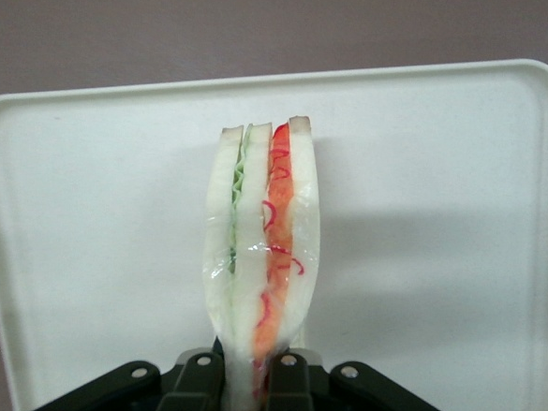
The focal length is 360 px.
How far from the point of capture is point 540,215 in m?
0.234

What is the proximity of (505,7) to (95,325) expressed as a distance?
33.7cm

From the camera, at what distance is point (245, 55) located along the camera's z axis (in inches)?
9.05

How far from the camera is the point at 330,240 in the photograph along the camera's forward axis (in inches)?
9.46

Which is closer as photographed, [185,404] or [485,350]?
[185,404]

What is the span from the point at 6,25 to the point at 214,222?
0.204m

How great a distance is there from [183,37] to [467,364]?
0.291m

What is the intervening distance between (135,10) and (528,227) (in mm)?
289

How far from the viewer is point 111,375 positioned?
10.9 centimetres

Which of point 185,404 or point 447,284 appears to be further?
point 447,284

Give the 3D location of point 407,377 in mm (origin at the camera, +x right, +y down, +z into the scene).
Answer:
(95, 123, 251)

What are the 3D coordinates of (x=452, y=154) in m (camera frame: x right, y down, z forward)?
(0.115, -0.033, 0.231)

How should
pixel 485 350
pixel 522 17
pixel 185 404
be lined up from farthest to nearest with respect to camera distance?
pixel 485 350, pixel 522 17, pixel 185 404

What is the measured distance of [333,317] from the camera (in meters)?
0.247

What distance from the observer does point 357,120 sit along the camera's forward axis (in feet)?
0.758

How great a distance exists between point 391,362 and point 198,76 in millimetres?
233

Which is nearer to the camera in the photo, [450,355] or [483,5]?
[483,5]

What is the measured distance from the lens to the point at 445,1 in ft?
0.728

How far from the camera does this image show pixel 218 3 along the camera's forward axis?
8.94 inches

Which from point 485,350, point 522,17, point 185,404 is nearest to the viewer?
point 185,404

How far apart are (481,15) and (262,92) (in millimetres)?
142

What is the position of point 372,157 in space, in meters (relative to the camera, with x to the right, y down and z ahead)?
(0.063, -0.031, 0.233)

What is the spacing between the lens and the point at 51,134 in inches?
9.36
